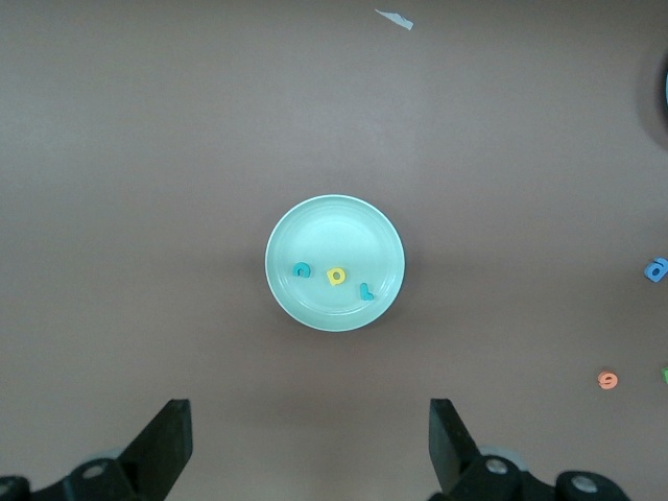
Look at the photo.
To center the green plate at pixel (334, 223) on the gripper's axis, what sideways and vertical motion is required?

0.2 inches to the right and 2.8 inches up

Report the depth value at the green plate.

about 22.9 inches

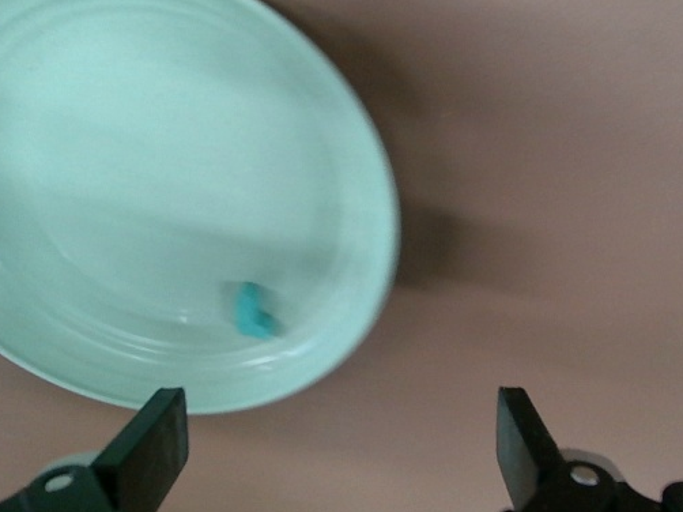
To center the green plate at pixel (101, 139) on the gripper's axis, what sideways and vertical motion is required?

3.9 inches to the left and 3.2 inches up

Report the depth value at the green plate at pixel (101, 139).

about 8.2 inches

